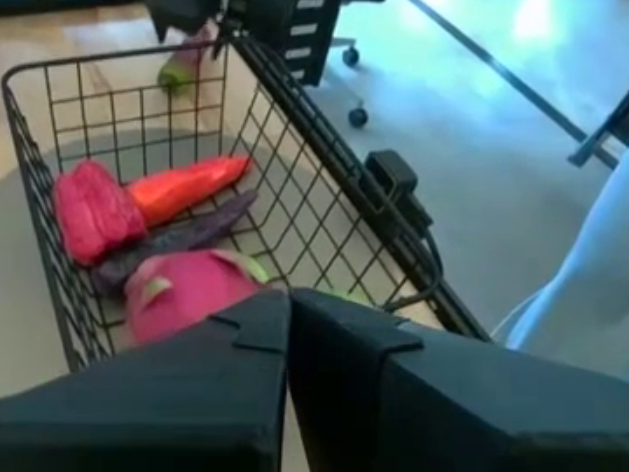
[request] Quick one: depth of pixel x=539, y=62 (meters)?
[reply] 2.58
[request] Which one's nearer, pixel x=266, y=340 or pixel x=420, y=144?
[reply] pixel x=266, y=340
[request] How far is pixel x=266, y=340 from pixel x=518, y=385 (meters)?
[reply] 0.03
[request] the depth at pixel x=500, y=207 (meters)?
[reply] 1.86
